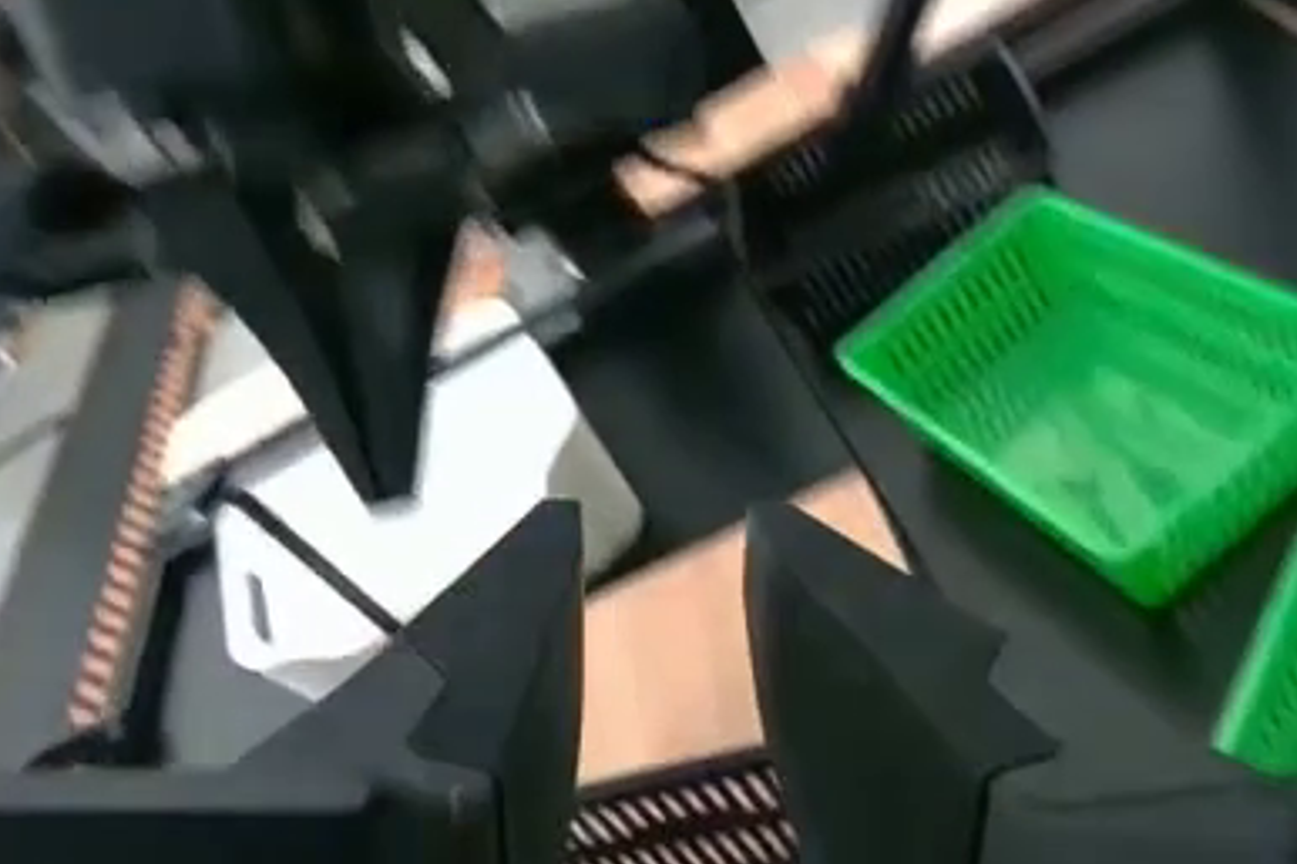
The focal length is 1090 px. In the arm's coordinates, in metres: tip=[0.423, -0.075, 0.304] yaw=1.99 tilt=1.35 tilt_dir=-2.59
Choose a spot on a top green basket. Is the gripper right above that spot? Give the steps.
Top green basket: at (1120, 378)
Spot straight below the gripper: below the image
Error right in the image: about 0.094 m
Error up in the image: about 0.270 m
Image right, in the arm's axes = (cos(yaw), sin(yaw)) = (cos(1.99), sin(1.99)) = (-0.407, 0.913)
Image up, in the arm's axes = (-sin(yaw), cos(yaw)) = (-0.913, -0.407)
Move = error right * image right + error up * image up = 0.094 * (-0.407, 0.913) + 0.270 * (-0.913, -0.407) = (-0.285, -0.024) m
New position = tip + move = (0.423, -0.075) + (-0.285, -0.024) = (0.138, -0.099) m
Distance to move = sqrt((-0.285)^2 + (-0.024)^2) = 0.286 m
Lined up (within 0.02 m)? 0.286 >= 0.02, so no
